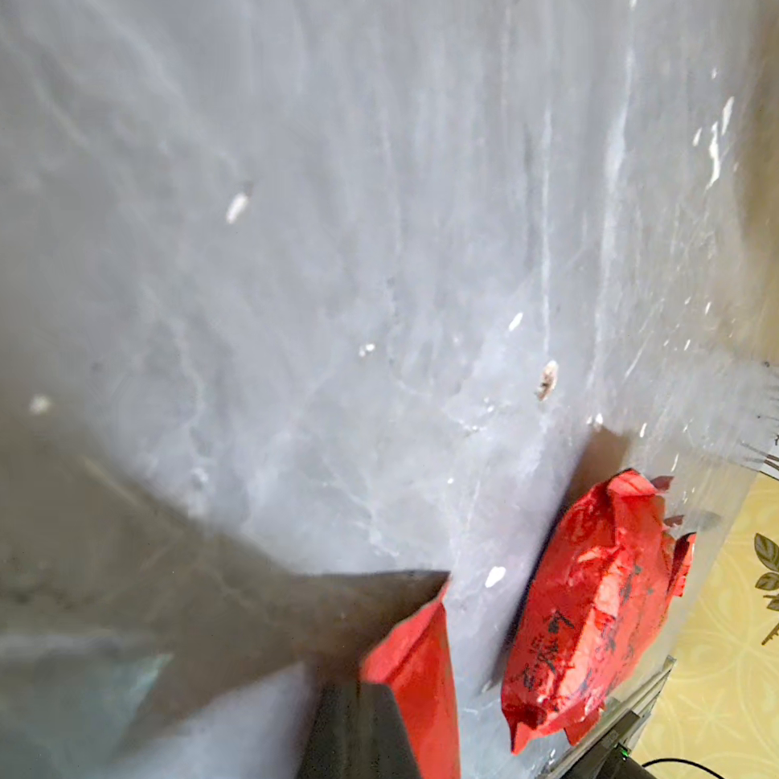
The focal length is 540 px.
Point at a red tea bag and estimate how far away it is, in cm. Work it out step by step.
Pixel: (612, 568)
Opposite edges: (512, 739), (659, 493)
Size in the image = sqrt((659 - 512)^2 + (739 - 493)^2) = 287 px
True size ≈ 9.5 cm
Depth = focal length * true size / size in the image = 540 * 9.5 / 287 = 17.9 cm
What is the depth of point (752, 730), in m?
0.640
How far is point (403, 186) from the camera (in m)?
0.084
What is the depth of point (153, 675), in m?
0.083
